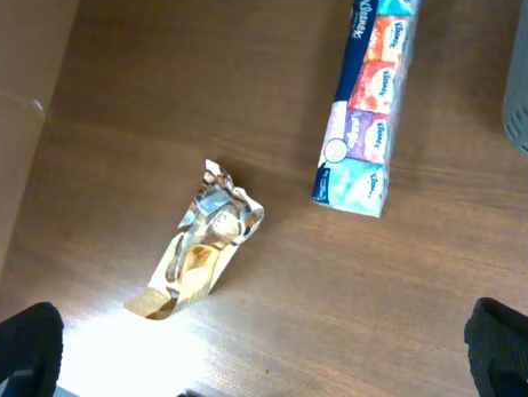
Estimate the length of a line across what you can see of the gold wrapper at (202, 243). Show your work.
Real size ≈ 17.9 cm
Edge pixels: (160, 320), (235, 187)
Apparent size = √((235 - 160)² + (320 - 187)²) = 153 px
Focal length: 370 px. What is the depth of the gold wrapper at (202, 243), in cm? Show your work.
Depth = focal length · real size / apparent size = 370 · 17.9 / 153 = 43.3 cm
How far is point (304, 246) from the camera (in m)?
0.455
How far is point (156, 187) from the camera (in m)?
0.527
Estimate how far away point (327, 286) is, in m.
0.440
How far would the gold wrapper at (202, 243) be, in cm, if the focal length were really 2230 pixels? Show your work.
Depth = focal length · real size / apparent size = 2230 · 17.9 / 153 = 260.9 cm
